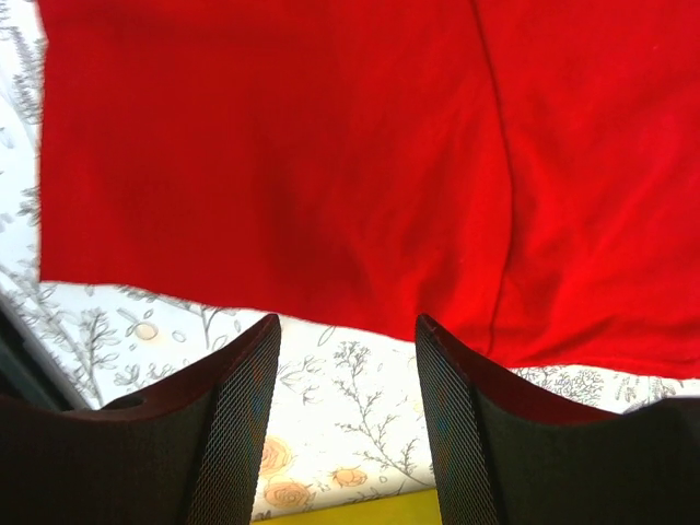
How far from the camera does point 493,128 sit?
149mm

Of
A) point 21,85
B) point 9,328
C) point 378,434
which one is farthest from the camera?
point 378,434

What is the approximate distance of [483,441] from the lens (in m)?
0.070

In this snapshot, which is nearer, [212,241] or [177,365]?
[212,241]

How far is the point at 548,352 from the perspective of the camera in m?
0.202

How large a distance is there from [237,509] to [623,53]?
0.174 m

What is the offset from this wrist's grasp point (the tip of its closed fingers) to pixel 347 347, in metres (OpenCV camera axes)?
(0.000, 0.018, 0.048)

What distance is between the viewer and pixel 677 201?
16.9cm

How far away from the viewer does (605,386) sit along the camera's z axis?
22.4cm

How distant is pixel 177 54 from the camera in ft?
0.425

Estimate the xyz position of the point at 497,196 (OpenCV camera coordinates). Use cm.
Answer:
(5.6, -2.7, 16.2)

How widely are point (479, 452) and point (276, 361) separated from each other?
7.9 centimetres

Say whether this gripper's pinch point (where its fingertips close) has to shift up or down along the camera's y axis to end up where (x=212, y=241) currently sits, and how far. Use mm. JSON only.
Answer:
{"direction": "up", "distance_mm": 29}

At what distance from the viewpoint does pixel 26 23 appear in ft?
0.406

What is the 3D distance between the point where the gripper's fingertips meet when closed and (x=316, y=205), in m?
0.044

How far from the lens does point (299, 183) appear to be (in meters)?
0.153

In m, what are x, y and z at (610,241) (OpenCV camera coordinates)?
(0.108, -0.011, 0.176)

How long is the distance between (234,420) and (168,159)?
9.6 cm

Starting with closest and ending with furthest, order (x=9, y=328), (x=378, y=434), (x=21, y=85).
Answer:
(x=21, y=85) → (x=9, y=328) → (x=378, y=434)

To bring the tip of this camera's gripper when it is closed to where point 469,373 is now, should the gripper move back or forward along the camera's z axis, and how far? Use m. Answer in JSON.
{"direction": "back", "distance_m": 0.058}

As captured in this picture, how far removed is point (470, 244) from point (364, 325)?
0.189 feet

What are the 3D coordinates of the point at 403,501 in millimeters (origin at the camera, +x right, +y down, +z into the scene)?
(32, 141, 256)

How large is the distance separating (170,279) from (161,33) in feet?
0.288

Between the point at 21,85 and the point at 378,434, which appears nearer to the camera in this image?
the point at 21,85

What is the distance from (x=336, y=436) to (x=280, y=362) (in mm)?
61

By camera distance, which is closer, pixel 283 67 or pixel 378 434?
pixel 283 67

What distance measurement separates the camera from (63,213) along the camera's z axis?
153 millimetres
